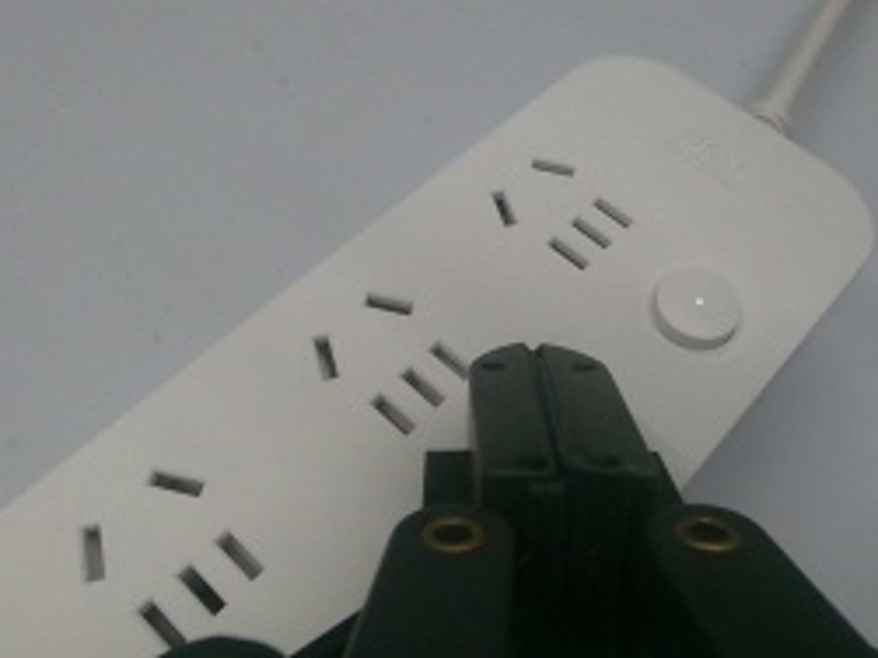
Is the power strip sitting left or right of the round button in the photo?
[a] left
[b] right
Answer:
[a] left
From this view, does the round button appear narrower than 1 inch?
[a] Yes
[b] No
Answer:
[a] Yes
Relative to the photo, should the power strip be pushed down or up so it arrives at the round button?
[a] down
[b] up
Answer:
[b] up
